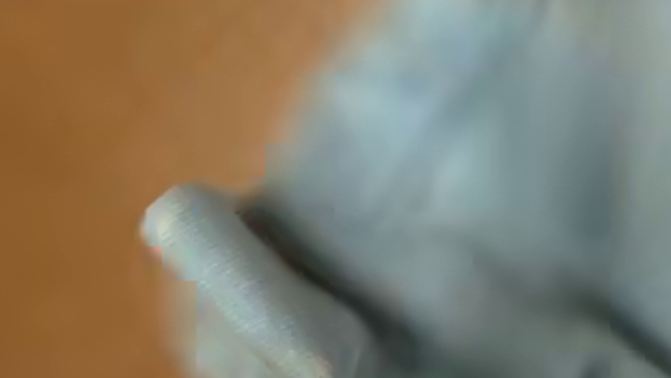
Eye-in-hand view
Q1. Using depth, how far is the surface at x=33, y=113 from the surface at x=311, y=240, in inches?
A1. Approx. 3.6in

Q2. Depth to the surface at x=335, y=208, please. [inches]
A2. Approx. 6.8in

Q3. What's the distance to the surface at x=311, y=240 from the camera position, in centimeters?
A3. Approx. 17.4cm

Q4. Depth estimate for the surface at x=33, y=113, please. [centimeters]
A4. Approx. 19.9cm

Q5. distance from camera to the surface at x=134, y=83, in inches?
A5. Approx. 7.5in

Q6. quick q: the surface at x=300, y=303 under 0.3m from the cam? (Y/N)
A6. Y

